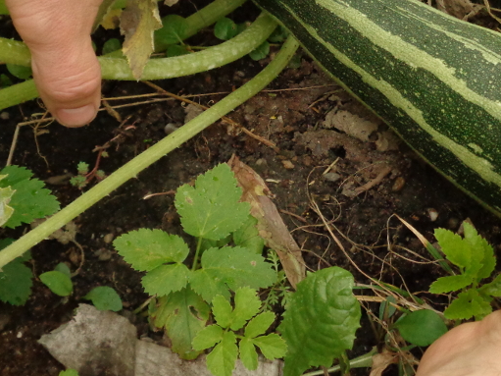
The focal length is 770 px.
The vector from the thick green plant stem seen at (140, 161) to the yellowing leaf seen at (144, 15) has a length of 8 centimetres.
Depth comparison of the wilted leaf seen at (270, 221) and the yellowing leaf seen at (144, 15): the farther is the wilted leaf.
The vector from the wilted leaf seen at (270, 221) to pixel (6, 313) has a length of 16 centimetres.
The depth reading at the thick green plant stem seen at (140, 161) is 41 centimetres.
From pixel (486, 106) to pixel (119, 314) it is 24 centimetres.
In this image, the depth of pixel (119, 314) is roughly 44 centimetres.
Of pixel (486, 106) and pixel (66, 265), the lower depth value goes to pixel (486, 106).
